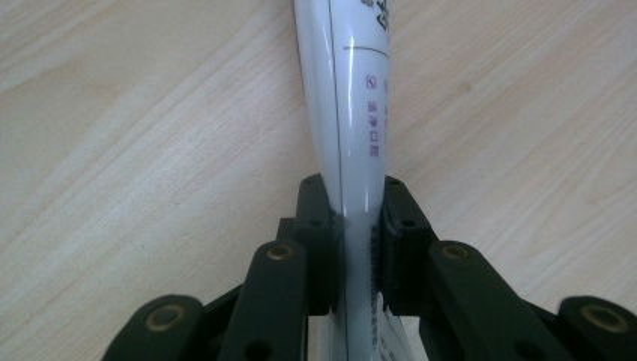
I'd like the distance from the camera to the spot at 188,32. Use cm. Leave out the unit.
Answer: 13.2
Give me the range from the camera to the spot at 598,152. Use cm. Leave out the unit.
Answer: 15.8
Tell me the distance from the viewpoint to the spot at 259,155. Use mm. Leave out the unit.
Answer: 137
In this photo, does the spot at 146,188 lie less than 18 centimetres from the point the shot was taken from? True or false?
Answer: true
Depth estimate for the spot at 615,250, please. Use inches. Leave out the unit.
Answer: 6.3
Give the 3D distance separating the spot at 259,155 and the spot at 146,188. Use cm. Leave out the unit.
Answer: 4.7
